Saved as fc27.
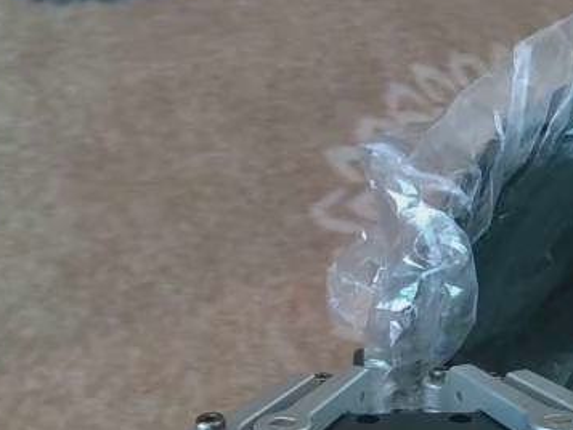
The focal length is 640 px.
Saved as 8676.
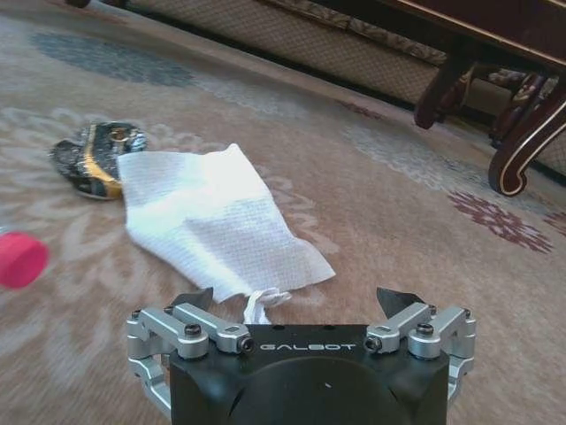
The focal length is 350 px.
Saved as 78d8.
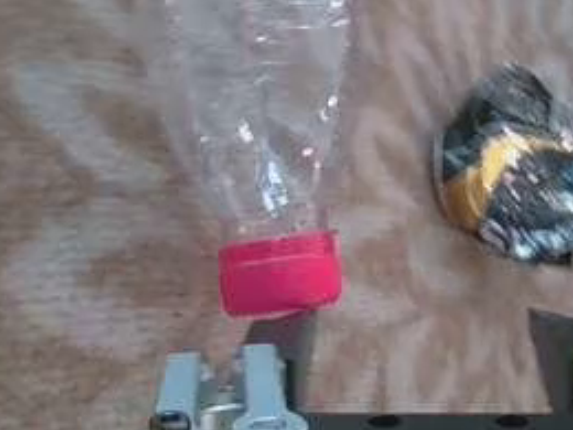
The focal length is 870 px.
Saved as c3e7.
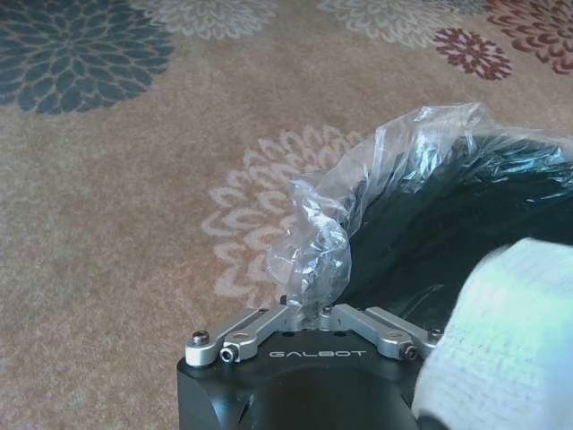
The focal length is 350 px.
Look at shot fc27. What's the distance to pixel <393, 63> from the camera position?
23.9 inches
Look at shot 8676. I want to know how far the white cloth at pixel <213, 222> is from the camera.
11.7 inches
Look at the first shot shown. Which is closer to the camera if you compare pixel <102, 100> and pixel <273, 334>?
Pixel <273, 334>
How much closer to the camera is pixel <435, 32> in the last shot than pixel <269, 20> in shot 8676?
31.2 inches
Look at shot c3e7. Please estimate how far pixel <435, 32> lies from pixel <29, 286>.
40.9 inches
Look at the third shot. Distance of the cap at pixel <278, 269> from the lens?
8.6 inches
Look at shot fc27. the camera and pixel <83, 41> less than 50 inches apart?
Yes
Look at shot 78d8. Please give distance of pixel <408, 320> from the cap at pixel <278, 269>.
4.5 inches
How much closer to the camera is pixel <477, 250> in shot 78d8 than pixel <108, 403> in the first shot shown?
2.8 inches
